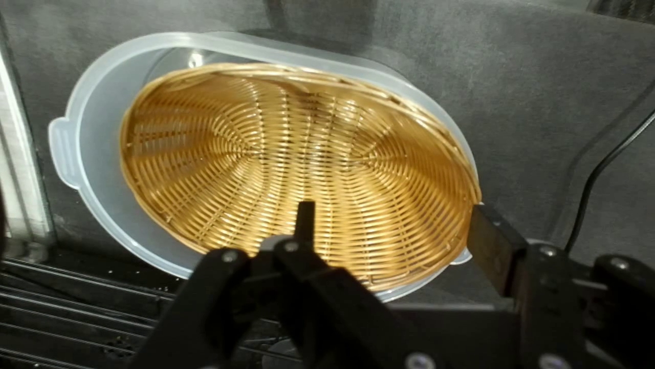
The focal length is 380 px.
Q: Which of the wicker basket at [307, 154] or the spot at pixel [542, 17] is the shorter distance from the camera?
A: spot at pixel [542, 17]
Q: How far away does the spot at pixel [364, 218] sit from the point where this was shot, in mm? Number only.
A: 284
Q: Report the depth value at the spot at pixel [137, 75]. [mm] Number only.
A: 234
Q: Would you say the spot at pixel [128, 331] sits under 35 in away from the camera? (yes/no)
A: Yes
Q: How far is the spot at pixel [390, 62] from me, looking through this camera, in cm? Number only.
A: 26.2
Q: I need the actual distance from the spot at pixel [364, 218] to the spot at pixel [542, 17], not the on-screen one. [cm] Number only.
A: 17.6
